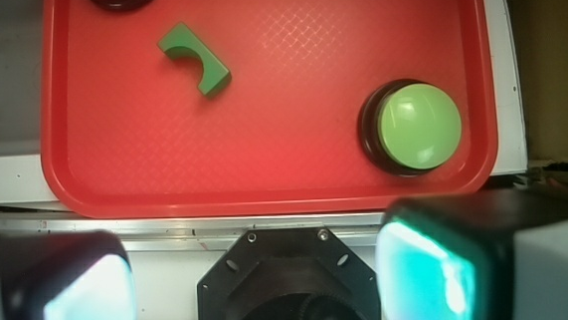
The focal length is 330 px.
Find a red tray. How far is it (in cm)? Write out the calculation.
Location: (284, 178)
Endpoints: (44, 58), (487, 44)
Span in the image = √((487 - 44)² + (58 - 44)²) = 443 px
Physical span ≈ 41.1 cm
Depth = focal length × physical span / span in the image = 330 × 41.1 / 443 = 30.6 cm
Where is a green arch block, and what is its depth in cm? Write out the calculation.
Location: (198, 54)
Endpoints: (169, 31), (221, 88)
Span in the image = √((221 - 169)² + (88 - 31)²) = 77 px
Physical span ≈ 6.6 cm
Depth = focal length × physical span / span in the image = 330 × 6.6 / 77 = 28.3 cm
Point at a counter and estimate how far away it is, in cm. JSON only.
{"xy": [165, 273], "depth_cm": 28.9}
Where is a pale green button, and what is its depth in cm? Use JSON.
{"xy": [416, 127], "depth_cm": 26.2}
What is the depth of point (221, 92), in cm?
30.1
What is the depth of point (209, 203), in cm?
28.9
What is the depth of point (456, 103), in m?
0.30
